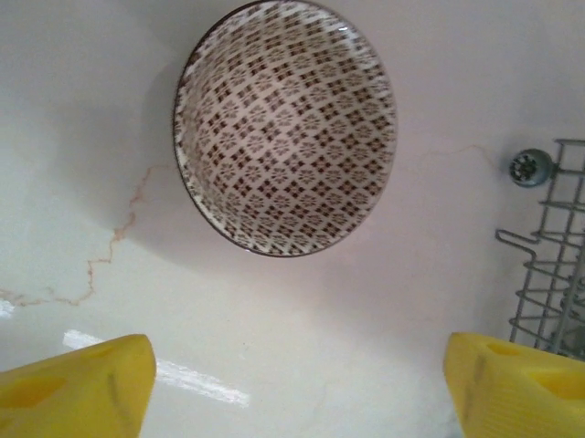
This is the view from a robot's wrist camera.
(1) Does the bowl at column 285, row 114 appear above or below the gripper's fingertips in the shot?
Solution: above
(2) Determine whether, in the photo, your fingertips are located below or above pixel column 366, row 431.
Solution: above
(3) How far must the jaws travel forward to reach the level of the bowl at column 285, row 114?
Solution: 15 centimetres
